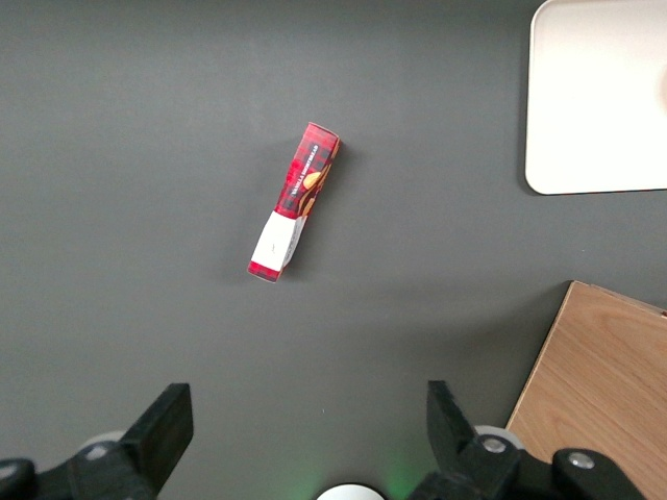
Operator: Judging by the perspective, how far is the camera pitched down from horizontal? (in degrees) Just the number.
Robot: 79
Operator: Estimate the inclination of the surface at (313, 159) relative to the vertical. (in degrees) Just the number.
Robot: 75
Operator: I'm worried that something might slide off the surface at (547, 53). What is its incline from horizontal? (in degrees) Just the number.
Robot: 0
